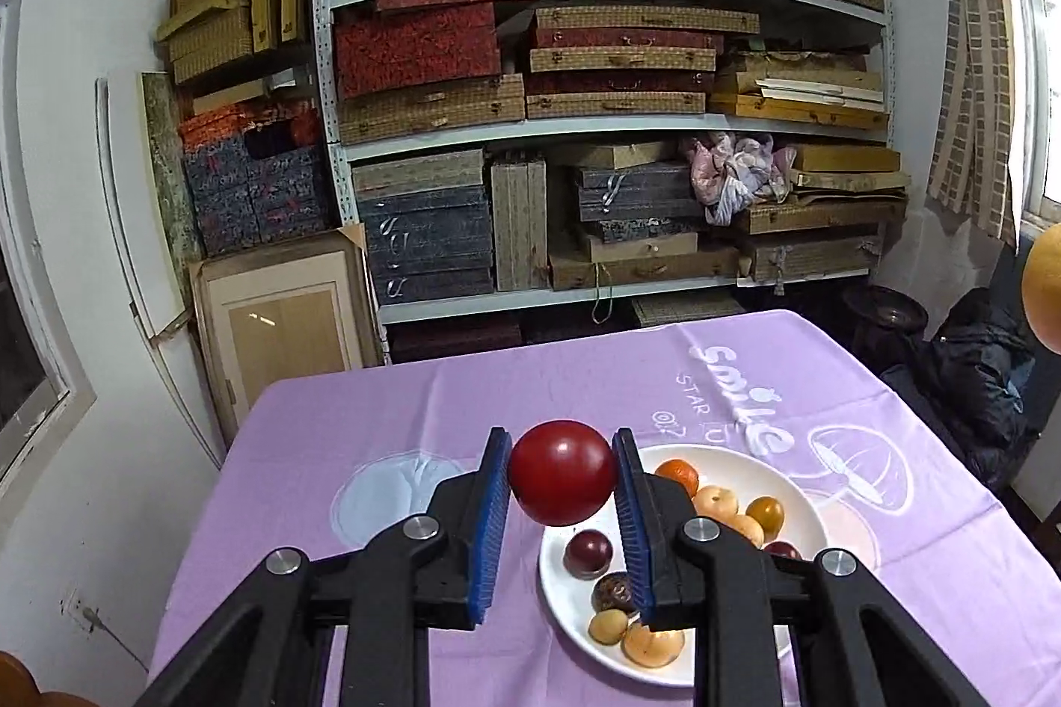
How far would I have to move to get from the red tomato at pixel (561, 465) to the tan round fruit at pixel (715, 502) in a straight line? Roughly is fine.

Approximately 34 cm.

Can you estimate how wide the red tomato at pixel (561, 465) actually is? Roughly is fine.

Approximately 3 cm.

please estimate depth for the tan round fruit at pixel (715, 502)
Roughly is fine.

Approximately 39 cm.

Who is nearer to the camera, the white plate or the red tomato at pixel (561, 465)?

The red tomato.

